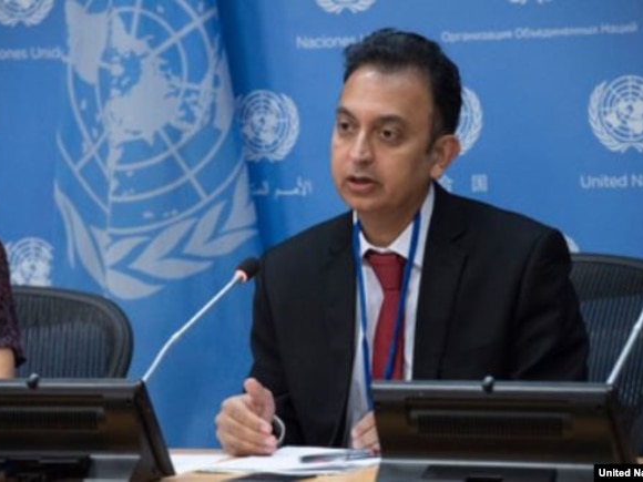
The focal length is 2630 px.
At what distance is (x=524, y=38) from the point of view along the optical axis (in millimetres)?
7541

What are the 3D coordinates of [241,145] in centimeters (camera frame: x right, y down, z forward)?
(-24, -28, 769)

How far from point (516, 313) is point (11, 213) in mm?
3290

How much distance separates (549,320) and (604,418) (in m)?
1.70

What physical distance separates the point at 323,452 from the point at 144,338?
228cm

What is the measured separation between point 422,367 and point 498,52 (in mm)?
2017

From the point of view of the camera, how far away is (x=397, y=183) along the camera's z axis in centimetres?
602

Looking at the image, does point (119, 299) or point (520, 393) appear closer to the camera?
point (520, 393)

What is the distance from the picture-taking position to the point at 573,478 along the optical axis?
13.5 ft

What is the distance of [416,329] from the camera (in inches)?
229

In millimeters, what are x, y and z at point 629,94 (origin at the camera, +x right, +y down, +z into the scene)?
(867, -412, 7403)

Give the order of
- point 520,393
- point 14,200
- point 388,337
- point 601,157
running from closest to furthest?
point 520,393 → point 388,337 → point 601,157 → point 14,200

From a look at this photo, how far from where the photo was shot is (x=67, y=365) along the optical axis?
621 cm

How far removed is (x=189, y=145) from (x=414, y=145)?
5.02ft

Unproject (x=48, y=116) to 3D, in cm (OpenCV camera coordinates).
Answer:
(-91, -41, 875)

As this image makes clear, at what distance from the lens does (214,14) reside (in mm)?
7652

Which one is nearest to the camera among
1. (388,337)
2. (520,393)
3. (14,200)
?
(520,393)

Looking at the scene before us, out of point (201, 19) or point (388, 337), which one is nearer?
point (388, 337)

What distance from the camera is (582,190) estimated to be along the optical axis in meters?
7.44

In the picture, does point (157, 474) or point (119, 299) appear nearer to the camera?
point (157, 474)

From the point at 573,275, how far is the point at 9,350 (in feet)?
4.38

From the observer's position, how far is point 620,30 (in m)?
7.45

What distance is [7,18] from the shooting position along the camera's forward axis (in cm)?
889
